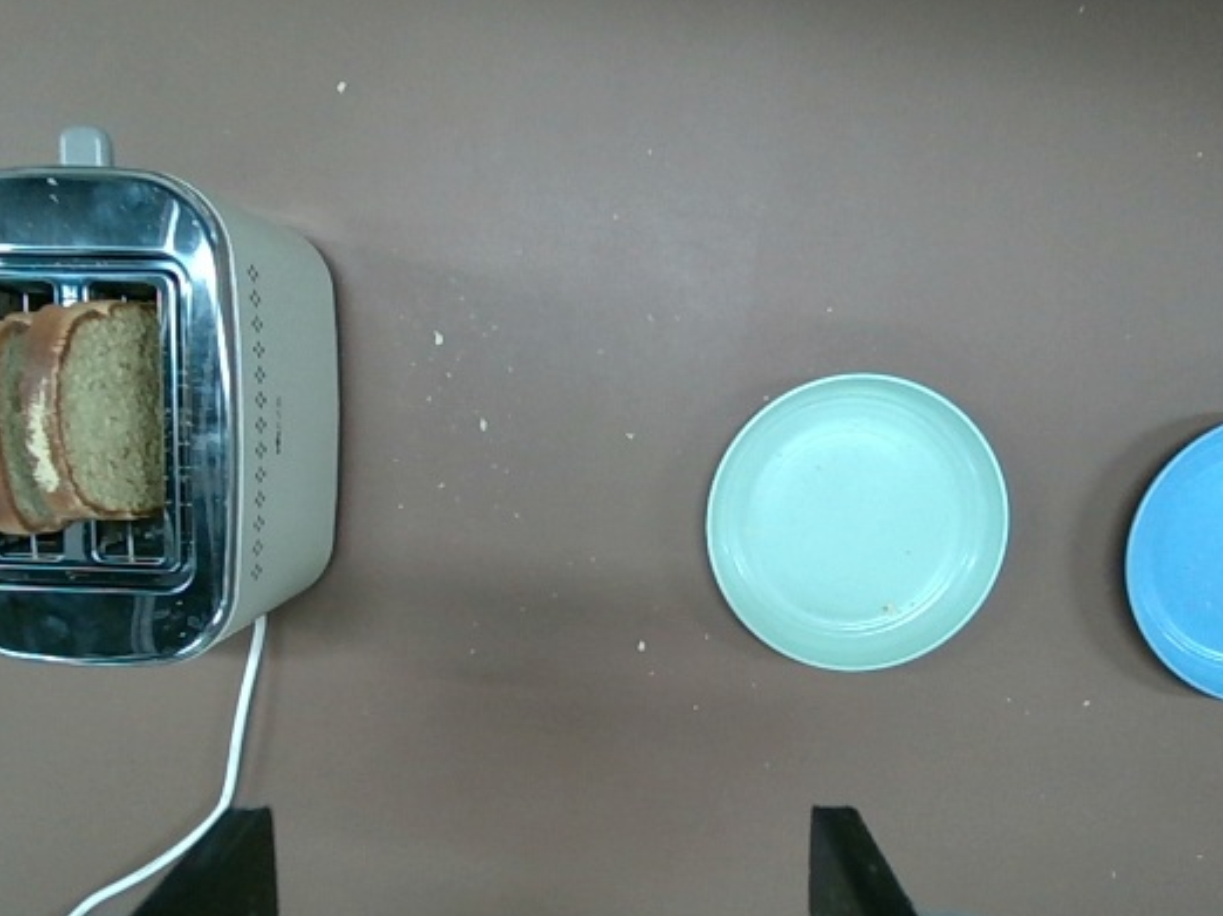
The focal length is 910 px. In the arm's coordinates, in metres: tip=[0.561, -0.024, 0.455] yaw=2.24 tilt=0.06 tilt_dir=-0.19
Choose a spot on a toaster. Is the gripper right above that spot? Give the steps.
Toaster: at (151, 589)
Spot straight below the gripper: (619, 485)
Gap right in the image ≈ -0.231 m
Gap up in the image ≈ -0.025 m
Image right, in the arm's axes = (cos(yaw), sin(yaw)) = (cos(2.24), sin(2.24)) = (-0.620, 0.784)
Image up, in the arm's axes = (-sin(yaw), cos(yaw)) = (-0.784, -0.620)
Move = gap right · image right + gap up · image up = -0.231 · (-0.620, 0.784) + (-0.025) · (-0.784, -0.620) = (0.163, -0.166) m
Goal = tip + move = (0.561, -0.024) + (0.163, -0.166) = (0.724, -0.190) m
Distance to move = √(0.163² + (-0.166)²) = 0.233 m
Lined up (within 0.02 m)? 0.233 ≥ 0.02, so no
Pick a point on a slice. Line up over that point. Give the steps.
Slice: at (92, 378)
Spot straight below the gripper: (619, 485)
Gap right in the image ≈ -0.241 m
Gap up in the image ≈ 0.081 m
Image right, in the arm's axes = (cos(yaw), sin(yaw)) = (cos(2.24), sin(2.24)) = (-0.620, 0.784)
Image up, in the arm's axes = (-sin(yaw), cos(yaw)) = (-0.784, -0.620)
Move = gap right · image right + gap up · image up = -0.241 · (-0.620, 0.784) + 0.081 · (-0.784, -0.620) = (0.086, -0.239) m
Goal = tip + move = (0.561, -0.024) + (0.086, -0.239) = (0.647, -0.263) m
Distance to move = √(0.086² + (-0.239)²) = 0.254 m
Lined up to begin with (within 0.02 m)? 0.254 ≥ 0.02, so no
